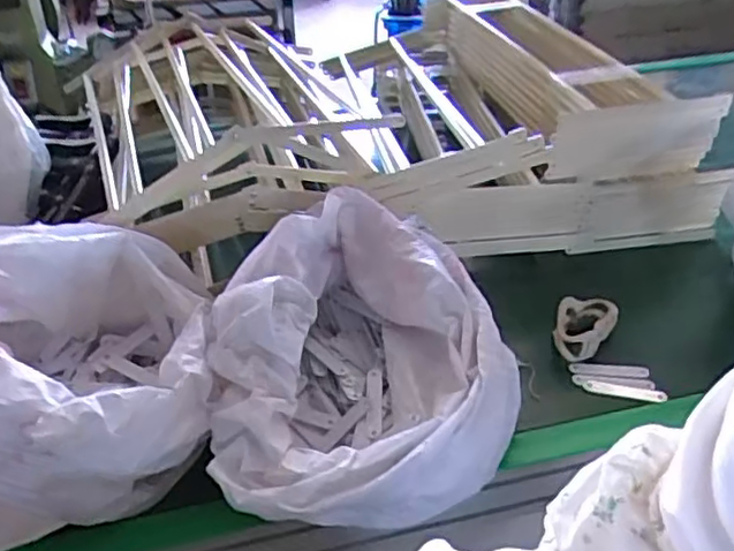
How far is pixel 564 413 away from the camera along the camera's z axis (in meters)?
0.819

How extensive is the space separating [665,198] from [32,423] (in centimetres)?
87.4

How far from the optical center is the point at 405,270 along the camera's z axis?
82.7 cm

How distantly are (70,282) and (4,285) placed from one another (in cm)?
9.8

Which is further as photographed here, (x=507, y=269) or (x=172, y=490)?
(x=507, y=269)

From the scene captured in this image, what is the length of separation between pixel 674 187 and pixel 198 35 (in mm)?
926

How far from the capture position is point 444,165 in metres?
0.935

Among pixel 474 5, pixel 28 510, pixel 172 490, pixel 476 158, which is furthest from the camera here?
pixel 474 5

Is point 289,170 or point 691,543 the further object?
point 289,170

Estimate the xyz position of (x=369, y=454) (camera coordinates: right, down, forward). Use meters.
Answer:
(0.002, 0.159, 0.640)

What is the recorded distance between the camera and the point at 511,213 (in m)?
1.018

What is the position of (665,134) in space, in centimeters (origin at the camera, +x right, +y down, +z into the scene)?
(40.2, -19.0, 98.0)

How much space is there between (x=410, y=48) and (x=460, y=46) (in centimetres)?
10.5

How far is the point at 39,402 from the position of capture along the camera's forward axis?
60.1 centimetres

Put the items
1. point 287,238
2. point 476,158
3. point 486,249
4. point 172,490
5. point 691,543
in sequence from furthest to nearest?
point 486,249 → point 476,158 → point 287,238 → point 172,490 → point 691,543

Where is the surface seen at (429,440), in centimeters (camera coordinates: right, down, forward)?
(5.6, 14.9, 65.3)

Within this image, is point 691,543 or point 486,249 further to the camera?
point 486,249

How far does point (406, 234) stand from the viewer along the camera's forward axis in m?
0.851

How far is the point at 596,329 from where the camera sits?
0.869m

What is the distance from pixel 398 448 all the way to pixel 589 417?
10.10 inches

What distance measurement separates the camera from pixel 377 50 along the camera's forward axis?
1.585 m

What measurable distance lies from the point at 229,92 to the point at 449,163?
0.741 meters

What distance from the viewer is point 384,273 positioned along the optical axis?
850mm
